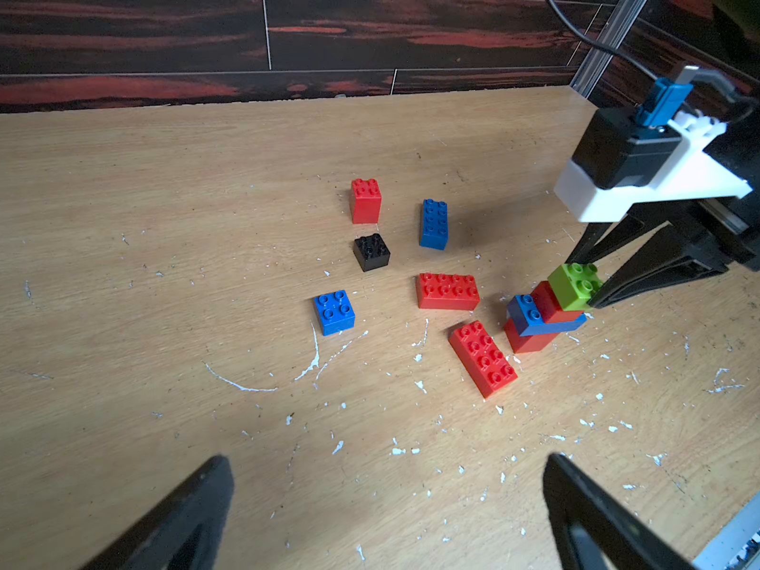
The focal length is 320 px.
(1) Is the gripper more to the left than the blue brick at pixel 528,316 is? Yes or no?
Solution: Yes.
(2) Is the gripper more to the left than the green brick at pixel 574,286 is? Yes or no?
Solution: Yes.
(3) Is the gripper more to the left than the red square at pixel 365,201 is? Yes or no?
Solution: No.
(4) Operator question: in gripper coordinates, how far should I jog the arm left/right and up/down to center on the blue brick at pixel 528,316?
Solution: Right 13.5 centimetres; down 6.4 centimetres.
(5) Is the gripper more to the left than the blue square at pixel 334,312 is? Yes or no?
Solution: No.
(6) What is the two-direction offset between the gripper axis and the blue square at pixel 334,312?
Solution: Left 4.2 centimetres; down 7.0 centimetres.
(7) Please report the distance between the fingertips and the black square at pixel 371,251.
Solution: approx 27.1 centimetres
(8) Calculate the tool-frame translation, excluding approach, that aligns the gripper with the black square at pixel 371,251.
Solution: Left 0.8 centimetres; down 3.9 centimetres.
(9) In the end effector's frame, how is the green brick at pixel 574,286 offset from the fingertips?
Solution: Right 15.4 centimetres; down 2.5 centimetres; forward 16.2 centimetres.
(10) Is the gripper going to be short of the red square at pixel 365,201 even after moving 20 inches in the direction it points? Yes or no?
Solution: No.
